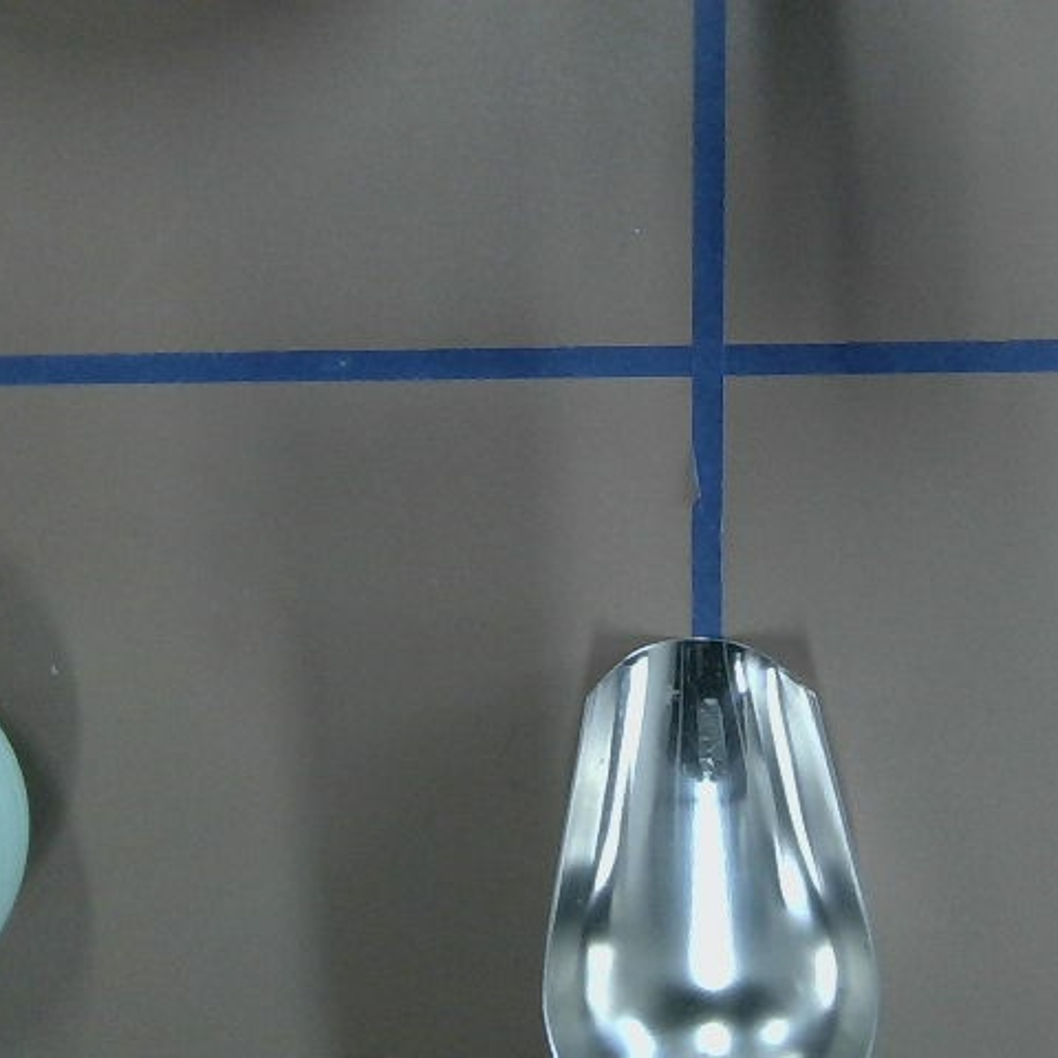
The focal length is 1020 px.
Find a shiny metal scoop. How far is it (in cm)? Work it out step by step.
Location: (713, 884)
Edges: (560, 848), (849, 848)
Span in the image = 849 - 560 = 289 px
Real span: about 9.0 cm
Distance = focal length * real span / span in the image = 1020 * 9.0 / 289 = 31.8 cm
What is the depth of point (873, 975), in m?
0.316
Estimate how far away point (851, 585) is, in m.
0.330
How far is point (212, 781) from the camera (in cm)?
34.6
